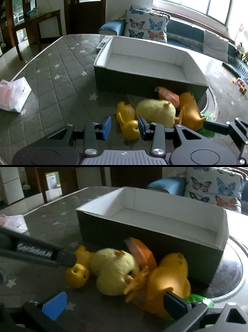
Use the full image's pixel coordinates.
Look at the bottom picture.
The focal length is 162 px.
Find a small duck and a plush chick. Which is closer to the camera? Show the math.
Small duck: at (79, 270), depth ≈ 21.7 cm
Plush chick: at (115, 270), depth ≈ 18.6 cm
Comparison: 18.6 < 21.7
Answer: plush chick
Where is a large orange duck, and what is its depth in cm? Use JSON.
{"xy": [167, 278], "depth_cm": 16.6}
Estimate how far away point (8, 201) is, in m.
2.961
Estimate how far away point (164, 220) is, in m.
0.389
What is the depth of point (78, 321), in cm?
19.1
